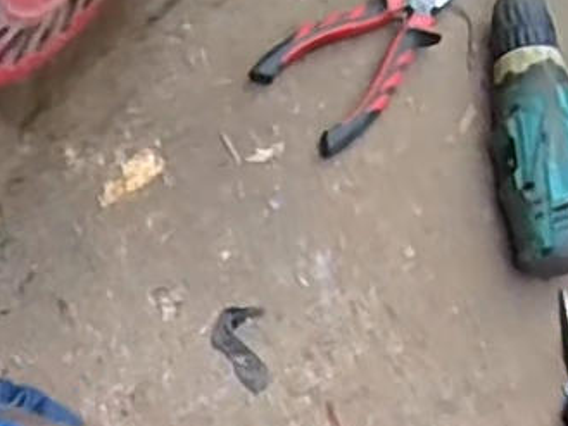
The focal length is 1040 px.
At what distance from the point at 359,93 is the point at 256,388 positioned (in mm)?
192

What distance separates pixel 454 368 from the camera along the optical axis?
2.030ft

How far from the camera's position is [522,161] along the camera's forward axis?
61.5 cm

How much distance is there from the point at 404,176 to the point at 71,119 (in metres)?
0.20

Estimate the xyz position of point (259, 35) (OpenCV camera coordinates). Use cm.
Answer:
(-1.5, -10.9, 65.0)

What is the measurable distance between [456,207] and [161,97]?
0.19m

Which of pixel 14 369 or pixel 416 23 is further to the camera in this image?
pixel 416 23

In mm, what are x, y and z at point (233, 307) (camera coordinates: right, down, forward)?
(-29, 56, 605)

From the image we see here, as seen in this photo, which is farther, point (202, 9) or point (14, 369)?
point (202, 9)

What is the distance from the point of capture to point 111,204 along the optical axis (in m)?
0.61

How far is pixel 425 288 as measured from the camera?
0.63 metres

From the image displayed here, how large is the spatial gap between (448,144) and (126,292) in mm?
218

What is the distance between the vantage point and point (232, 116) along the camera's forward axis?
636 millimetres

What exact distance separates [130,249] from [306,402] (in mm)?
136

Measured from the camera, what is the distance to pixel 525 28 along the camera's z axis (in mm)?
644

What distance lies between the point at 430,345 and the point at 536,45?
18.9 cm

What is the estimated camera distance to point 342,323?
61.4 cm

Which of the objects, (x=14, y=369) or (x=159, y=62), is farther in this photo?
(x=159, y=62)

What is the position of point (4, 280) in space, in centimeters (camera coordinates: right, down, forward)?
(-15.9, 3.8, 58.5)

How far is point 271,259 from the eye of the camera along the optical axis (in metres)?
0.62

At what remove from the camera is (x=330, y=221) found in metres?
0.63
